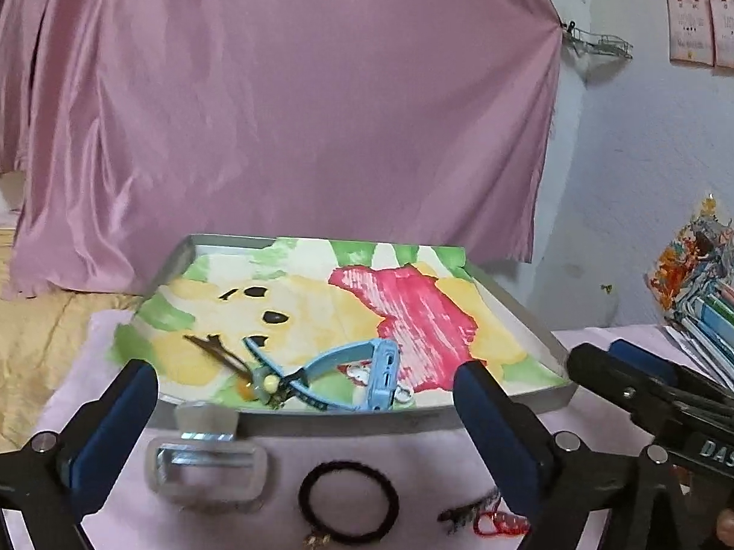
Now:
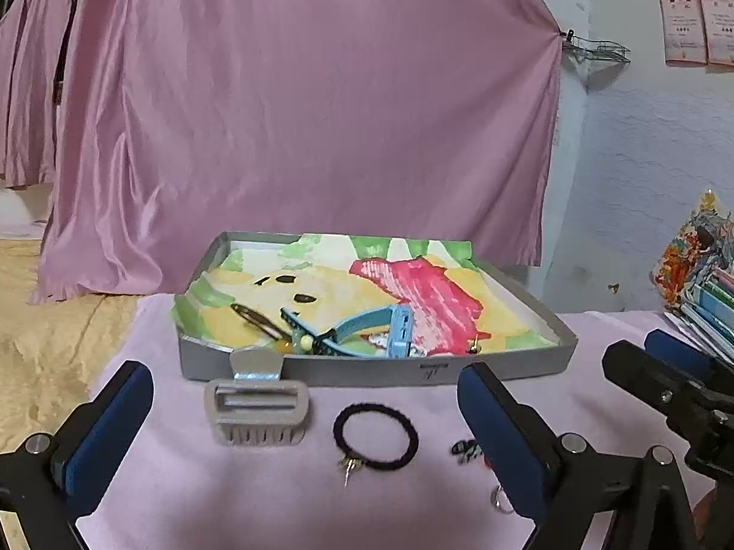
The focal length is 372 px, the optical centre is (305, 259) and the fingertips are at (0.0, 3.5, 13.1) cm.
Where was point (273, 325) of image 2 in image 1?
[235, 356]
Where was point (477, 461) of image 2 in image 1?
[466, 529]
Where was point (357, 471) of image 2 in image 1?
[324, 549]
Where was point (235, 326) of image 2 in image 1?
[191, 356]
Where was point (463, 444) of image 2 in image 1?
[450, 512]
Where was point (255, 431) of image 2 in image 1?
[205, 504]
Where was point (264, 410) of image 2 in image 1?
[216, 474]
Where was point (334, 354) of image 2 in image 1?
[302, 401]
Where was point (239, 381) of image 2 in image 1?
[186, 441]
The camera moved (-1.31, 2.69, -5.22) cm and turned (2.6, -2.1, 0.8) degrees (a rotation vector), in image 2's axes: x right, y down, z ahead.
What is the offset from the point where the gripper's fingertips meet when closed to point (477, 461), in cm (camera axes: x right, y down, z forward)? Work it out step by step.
Match in image 1: (466, 529)
Lens distortion: too large to triangulate
Depth: about 19.7 cm
Right of the camera: about 11.2 cm
Down from the camera: about 13.2 cm
Offset = (right, down, depth) - fingertips = (11.2, 13.2, 19.7) - (0.0, 3.5, 13.1) = (11.2, 9.7, 6.6) cm
Is that point where the fingertips would close? no
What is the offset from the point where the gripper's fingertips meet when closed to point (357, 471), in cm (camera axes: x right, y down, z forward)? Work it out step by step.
Match in image 1: (324, 549)
Lens distortion: too large to triangulate
Depth: about 19.1 cm
Right of the camera: about 3.0 cm
Down from the camera: about 12.5 cm
Offset = (right, down, depth) - fingertips = (3.0, 12.5, 19.1) - (0.0, 3.5, 13.1) = (3.0, 9.0, 6.0) cm
Is that point where the fingertips would close? no
